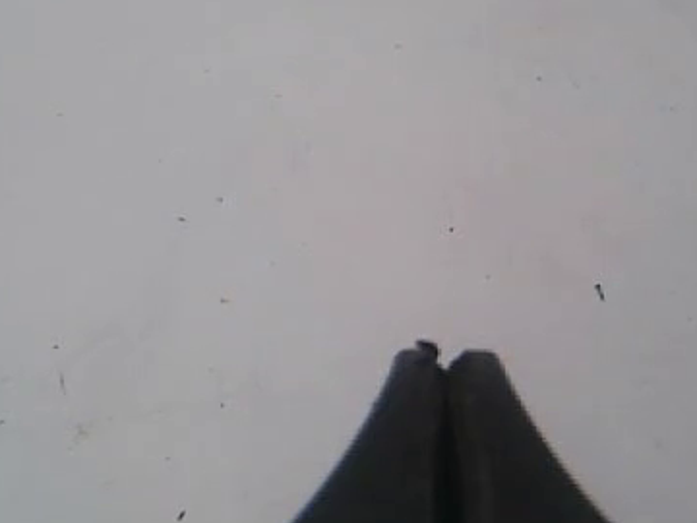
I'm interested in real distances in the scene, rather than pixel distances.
The distance from pixel [450, 219] to pixel [97, 361] is 5.2 in.
Pixel [136, 82] has a depth from the camera of 15.4 in.
Relative to the camera, pixel [682, 405] sits at a depth of 12.1 in.
Pixel [291, 6] and pixel [136, 82] are 3.6 in apart.
Pixel [97, 361] lies at roughly 11.8 in from the camera.
Comparing pixel [291, 6] and pixel [419, 146], the smaller distance from the camera belongs to pixel [419, 146].
